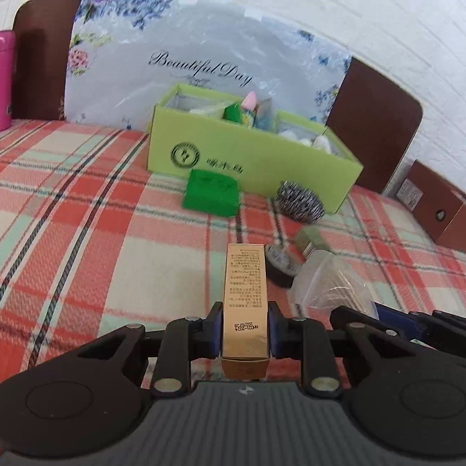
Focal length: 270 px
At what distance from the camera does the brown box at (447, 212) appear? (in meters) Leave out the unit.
0.422

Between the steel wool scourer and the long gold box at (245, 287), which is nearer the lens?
long gold box

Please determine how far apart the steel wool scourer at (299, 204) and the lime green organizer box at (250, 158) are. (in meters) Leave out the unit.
0.082

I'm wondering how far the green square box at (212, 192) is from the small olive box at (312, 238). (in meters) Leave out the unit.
0.121

